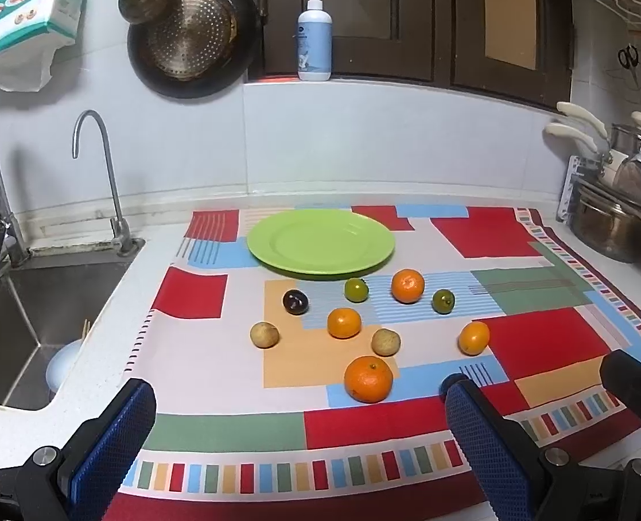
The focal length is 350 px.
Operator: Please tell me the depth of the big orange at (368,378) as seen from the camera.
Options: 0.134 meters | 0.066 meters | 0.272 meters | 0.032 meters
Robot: 0.272 meters
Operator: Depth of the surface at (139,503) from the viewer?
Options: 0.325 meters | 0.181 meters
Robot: 0.181 meters
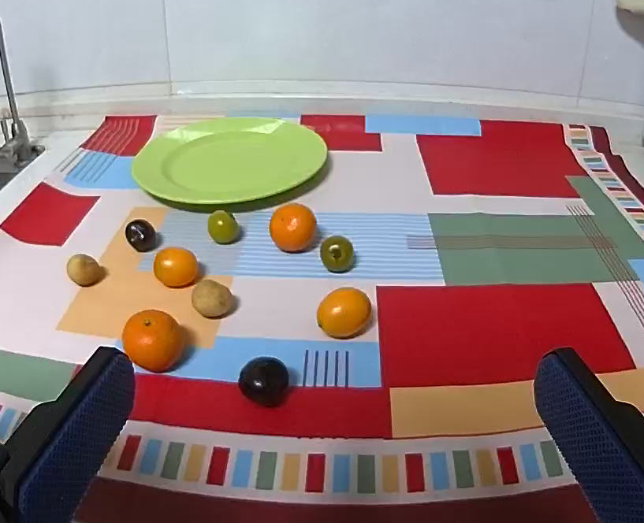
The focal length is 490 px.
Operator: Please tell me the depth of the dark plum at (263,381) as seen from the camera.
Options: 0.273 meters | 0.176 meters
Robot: 0.273 meters
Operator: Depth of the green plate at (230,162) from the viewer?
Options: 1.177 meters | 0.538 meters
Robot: 0.538 meters
